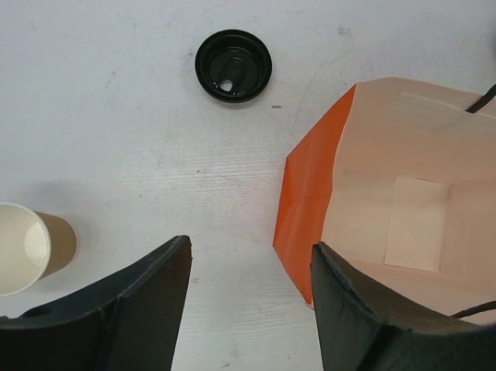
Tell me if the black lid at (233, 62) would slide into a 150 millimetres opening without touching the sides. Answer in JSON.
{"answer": true}
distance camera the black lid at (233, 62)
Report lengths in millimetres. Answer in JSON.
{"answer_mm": 438}
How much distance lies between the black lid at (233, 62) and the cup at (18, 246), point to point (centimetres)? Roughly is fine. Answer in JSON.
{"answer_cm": 33}
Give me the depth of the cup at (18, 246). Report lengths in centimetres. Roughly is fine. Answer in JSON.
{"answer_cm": 41}
